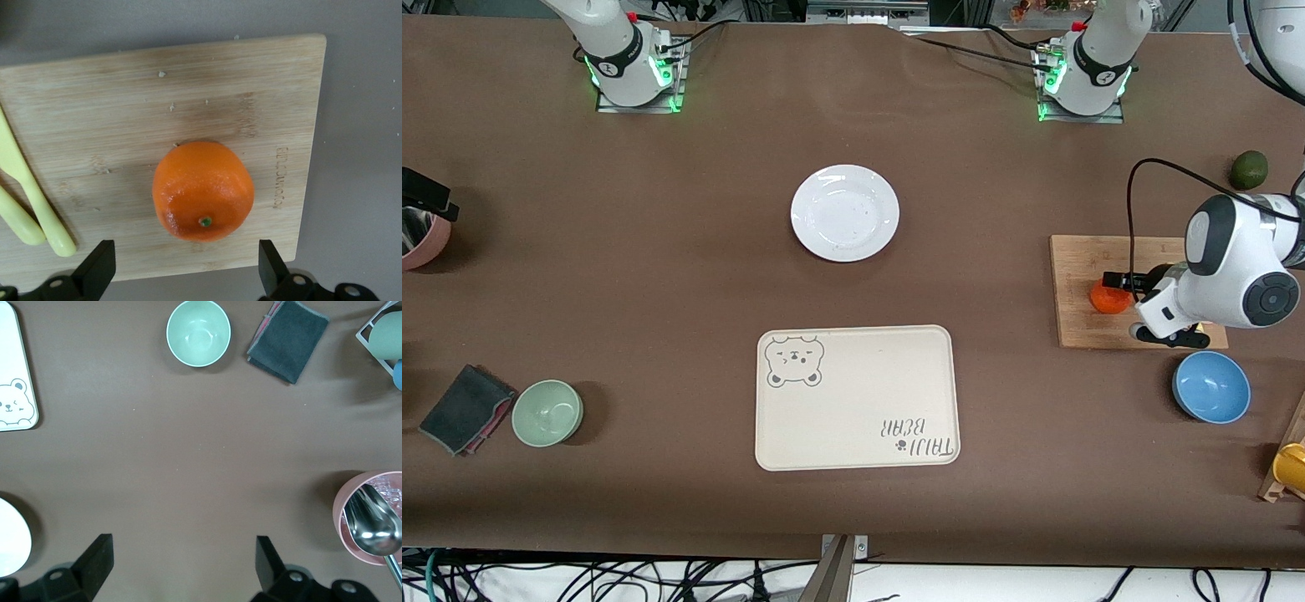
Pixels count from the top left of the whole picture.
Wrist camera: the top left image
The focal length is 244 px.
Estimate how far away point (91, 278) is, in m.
0.119
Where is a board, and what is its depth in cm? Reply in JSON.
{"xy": [125, 100], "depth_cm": 17.5}
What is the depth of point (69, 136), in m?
0.186
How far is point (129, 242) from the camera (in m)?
0.247
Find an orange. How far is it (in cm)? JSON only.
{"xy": [203, 191], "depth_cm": 15.5}
